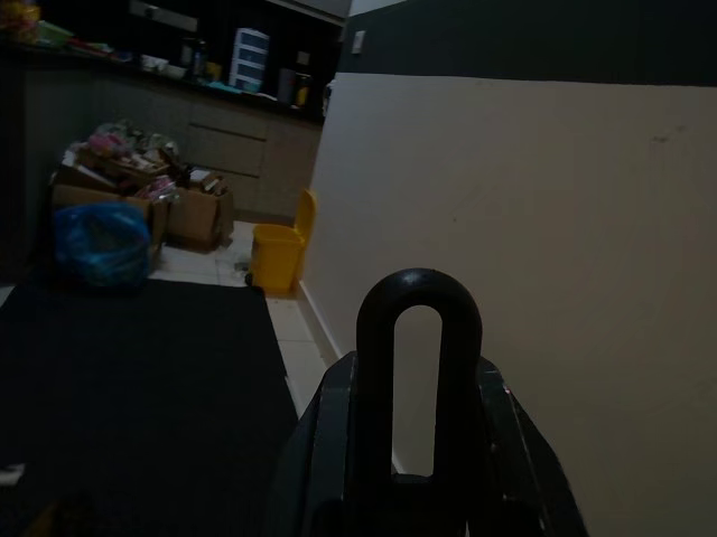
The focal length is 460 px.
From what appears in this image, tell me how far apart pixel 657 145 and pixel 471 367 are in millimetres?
684

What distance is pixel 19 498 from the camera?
89.7cm

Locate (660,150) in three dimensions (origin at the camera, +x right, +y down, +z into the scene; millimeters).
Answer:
(408, -154, 619)

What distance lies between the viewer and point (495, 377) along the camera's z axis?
88 millimetres

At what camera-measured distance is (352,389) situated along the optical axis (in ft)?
0.277

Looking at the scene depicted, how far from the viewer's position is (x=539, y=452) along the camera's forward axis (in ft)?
0.238

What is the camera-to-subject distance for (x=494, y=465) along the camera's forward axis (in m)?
0.070

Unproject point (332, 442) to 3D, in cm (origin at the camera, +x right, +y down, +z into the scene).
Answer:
(-0.5, 2.8, 7.2)

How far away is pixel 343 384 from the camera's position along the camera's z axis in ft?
0.273

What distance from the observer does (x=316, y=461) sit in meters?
0.069

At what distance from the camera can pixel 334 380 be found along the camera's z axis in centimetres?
8.6

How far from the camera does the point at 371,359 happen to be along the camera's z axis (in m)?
0.085

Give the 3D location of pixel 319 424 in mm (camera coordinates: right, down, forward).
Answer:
(-7, 27, 76)
